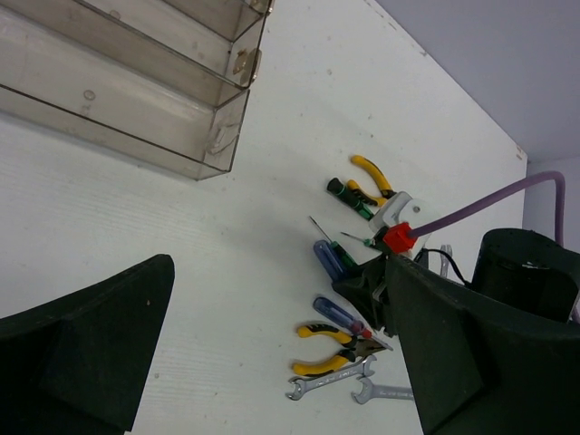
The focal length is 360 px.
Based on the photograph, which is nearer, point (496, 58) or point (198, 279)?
point (198, 279)

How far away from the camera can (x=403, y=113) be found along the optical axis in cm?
55.3

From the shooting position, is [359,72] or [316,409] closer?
[316,409]

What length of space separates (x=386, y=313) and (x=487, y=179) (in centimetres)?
50.8

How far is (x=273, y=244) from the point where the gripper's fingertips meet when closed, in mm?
247

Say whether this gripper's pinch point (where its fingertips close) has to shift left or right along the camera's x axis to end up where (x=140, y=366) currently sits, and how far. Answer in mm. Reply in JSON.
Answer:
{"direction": "left", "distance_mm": 45}

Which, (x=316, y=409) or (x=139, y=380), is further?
(x=316, y=409)

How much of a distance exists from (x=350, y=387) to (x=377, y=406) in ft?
0.219

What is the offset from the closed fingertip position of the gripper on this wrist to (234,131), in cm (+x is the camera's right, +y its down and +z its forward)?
(-4.4, -9.3, 15.3)

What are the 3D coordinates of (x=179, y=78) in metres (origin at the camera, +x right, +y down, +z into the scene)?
(-0.099, -0.126, 0.310)

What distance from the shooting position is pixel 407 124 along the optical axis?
1.832 feet

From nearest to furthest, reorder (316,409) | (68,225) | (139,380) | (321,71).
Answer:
(139,380)
(68,225)
(316,409)
(321,71)

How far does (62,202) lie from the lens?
27.8 cm

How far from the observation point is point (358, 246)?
47.7 cm

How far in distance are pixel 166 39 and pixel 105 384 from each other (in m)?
0.328

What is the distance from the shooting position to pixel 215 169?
0.295m

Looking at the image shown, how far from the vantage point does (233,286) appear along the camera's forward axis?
0.365 m

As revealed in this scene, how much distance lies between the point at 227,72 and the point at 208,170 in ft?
0.400

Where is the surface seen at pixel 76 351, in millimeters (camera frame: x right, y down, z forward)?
(-52, 31, 84)

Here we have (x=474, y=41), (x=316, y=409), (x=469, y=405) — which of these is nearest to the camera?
(x=469, y=405)

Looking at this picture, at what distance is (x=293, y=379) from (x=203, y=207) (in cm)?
21.9

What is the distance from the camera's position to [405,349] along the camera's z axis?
0.126 m

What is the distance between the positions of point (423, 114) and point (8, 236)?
22.50 inches

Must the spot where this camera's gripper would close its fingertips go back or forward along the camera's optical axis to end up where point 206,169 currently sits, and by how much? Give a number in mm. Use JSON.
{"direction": "forward", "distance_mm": 147}

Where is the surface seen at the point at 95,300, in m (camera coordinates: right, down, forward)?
(-0.053, 0.021, 0.094)

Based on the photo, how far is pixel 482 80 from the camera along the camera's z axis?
2.121ft

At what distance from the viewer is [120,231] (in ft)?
0.992
